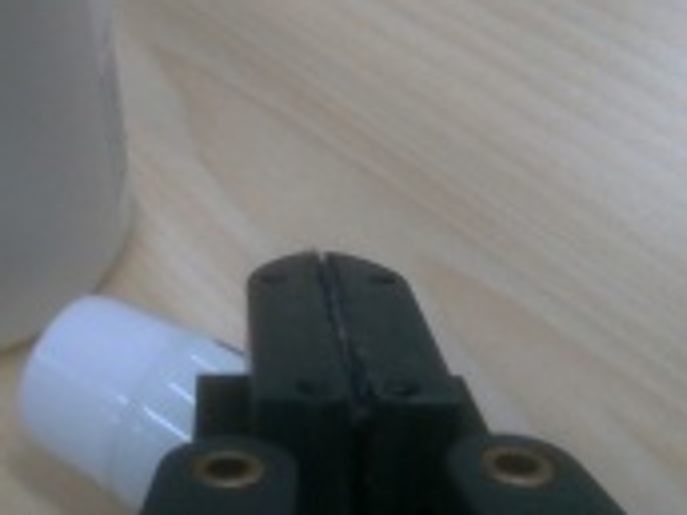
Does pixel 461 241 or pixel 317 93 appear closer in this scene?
pixel 461 241

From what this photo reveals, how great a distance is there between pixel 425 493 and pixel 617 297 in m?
0.109

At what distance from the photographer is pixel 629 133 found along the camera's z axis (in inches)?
8.05

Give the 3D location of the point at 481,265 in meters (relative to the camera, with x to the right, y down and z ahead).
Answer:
(0.027, 0.002, 0.181)

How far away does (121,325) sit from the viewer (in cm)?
13.4

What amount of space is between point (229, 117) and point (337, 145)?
2.6 cm

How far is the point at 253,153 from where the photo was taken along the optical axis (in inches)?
7.62

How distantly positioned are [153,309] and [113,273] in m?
0.012

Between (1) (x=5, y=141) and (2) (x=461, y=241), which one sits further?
(2) (x=461, y=241)

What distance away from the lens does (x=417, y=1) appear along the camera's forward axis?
227mm

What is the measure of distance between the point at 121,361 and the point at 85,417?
0.034ft

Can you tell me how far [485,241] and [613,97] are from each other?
0.054 metres

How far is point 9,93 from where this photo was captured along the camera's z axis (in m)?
0.112

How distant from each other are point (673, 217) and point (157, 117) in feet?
0.375

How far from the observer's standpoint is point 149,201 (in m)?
0.184

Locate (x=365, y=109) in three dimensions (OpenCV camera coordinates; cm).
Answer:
(0.4, -3.4, 20.3)

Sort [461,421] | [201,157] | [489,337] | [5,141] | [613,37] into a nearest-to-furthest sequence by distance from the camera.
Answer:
[461,421], [5,141], [489,337], [201,157], [613,37]

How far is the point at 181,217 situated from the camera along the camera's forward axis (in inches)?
7.18

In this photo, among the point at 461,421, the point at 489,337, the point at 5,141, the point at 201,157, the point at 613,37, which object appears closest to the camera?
the point at 461,421

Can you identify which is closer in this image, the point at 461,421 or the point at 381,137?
the point at 461,421

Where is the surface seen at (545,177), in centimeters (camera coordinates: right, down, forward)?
(4.3, -1.7, 19.5)

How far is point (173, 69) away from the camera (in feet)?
0.677

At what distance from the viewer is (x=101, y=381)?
0.128m
